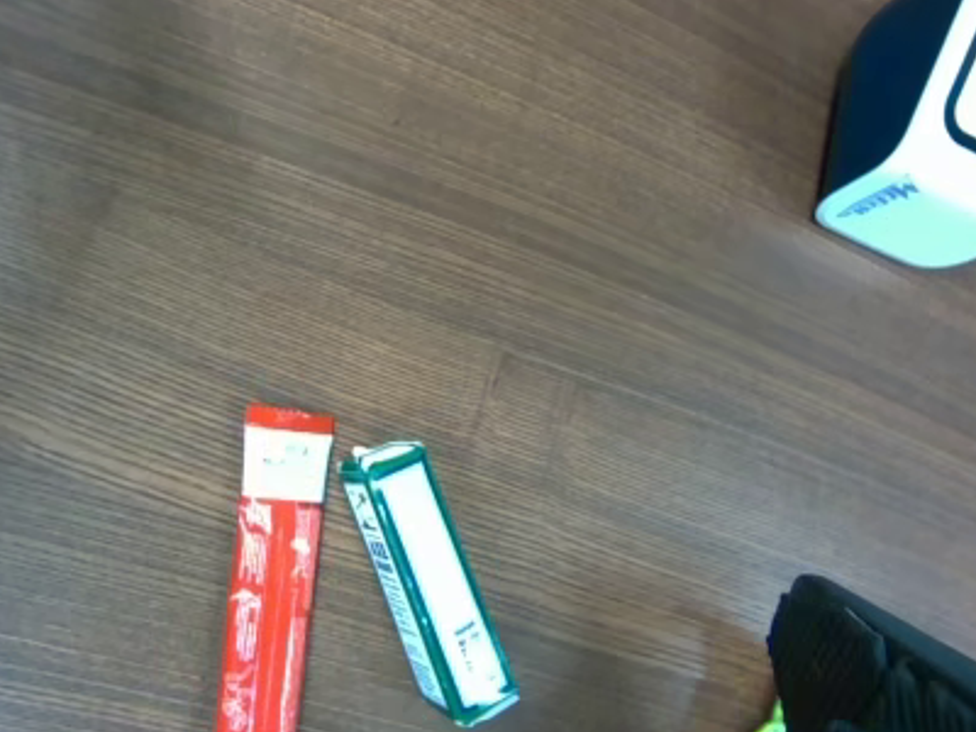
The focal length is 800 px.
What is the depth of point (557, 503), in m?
0.32
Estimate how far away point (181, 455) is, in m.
0.28
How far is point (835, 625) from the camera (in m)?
0.08
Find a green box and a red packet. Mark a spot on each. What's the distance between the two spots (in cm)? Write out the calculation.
Green box: at (450, 640), depth ≈ 26.8 cm
Red packet: at (289, 437), depth ≈ 28.9 cm
Gap in the image plane ≈ 8.7 cm
Depth gap = 28.9 - 26.8 = 2.1 cm
Total distance = √(gap in the image plane² + depth gap²) = √(8.7² + 2.1²) = 8.9 cm
